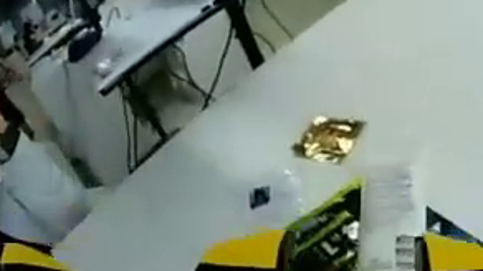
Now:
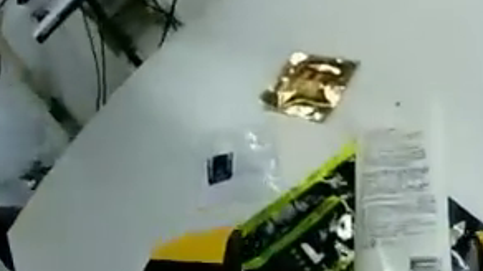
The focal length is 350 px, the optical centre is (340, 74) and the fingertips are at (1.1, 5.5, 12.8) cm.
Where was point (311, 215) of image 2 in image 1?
[329, 224]
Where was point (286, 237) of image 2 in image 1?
[310, 239]
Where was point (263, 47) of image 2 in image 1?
[290, 112]
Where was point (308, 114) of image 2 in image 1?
[327, 159]
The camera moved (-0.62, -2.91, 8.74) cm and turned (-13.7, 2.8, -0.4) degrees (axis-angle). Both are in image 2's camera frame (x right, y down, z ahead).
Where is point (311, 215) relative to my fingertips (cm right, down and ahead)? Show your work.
Match in image 1: (329, 224)
Lens distortion: noticeable, but triangulation still works here
Corrected for the turn = (329, 224) rotated by (13.7, -2.8, 0.4) degrees = (312, 133)
Parallax in y = 133 - 215 = -82 px
Pixels from centre = 133 - 74 = 59 px
Depth = (focal length * move down - pixels from centre * move ahead) / parallax = (350 * (-2.91) - 59 * 8.74) / (-82) = (-1018.5 - 515.66) / (-82) = -1534.16 / (-82) = 18.7 cm
Right of the camera ≈ -1.7 cm
Down from the camera ≈ 8.1 cm
From the fingertips = (right, down, depth) - fingertips = (-1.7, 8.1, 18.7) - (1.1, 5.5, 12.8) = (-2.8, 2.6, 5.9) cm
Between the fingers? no
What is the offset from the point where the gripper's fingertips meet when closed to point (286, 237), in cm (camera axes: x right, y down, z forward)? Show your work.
Match in image 1: (310, 239)
Lens distortion: noticeable, but triangulation still works here
Corrected for the turn = (310, 239) rotated by (13.7, -2.8, 0.4) degrees = (295, 146)
Parallax in y = 146 - 237 = -91 px
Pixels from centre = 146 - 74 = 72 px
Depth = (focal length * move down - pixels from centre * move ahead) / parallax = (350 * (-2.91) - 72 * 8.74) / (-91) = (-1018.5 - 629.28) / (-91) = -1647.78 / (-91) = 18.1 cm
Right of the camera ≈ -3.0 cm
Down from the camera ≈ 9.2 cm
From the fingertips = (right, down, depth) - fingertips = (-3.0, 9.2, 18.1) - (1.1, 5.5, 12.8) = (-4.1, 3.7, 5.3) cm
Between the fingers? no
